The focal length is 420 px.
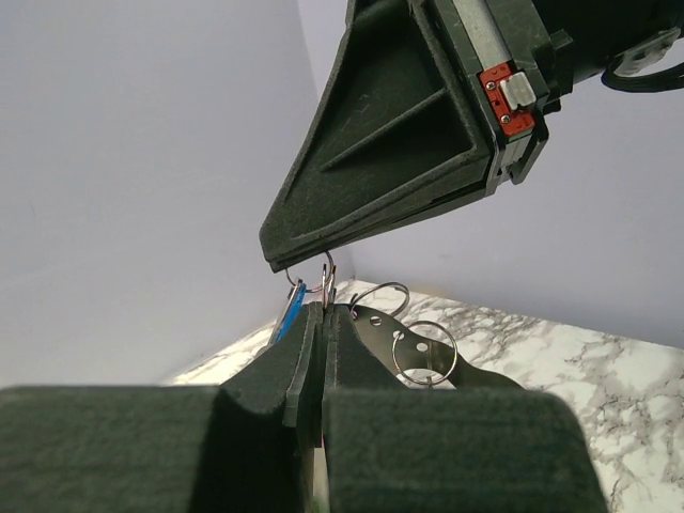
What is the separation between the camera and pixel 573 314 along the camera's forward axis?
2.122ft

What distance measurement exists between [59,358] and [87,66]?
41.8 centimetres

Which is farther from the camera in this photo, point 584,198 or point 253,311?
point 253,311

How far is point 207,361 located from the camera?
741 millimetres

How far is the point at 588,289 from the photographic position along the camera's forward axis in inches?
24.30

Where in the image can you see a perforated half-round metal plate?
(470, 369)

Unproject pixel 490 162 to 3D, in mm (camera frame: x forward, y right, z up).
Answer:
(122, 42, 29)

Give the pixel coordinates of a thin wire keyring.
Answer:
(327, 280)

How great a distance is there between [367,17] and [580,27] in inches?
2.53

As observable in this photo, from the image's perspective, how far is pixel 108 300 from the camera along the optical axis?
0.639m

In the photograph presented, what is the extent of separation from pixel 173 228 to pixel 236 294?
0.567ft

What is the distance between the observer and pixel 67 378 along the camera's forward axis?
2.014 ft

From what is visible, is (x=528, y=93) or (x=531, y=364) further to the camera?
(x=531, y=364)

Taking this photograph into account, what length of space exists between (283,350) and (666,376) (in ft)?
1.858

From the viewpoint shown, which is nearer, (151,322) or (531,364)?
(531,364)

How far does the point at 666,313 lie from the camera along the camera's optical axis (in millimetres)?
556

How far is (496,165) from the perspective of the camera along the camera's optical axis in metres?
0.124

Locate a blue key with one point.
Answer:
(290, 310)

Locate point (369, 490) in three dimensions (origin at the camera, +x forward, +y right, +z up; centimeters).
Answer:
(2.9, 0.2, -1.6)

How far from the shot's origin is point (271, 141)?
0.799 metres
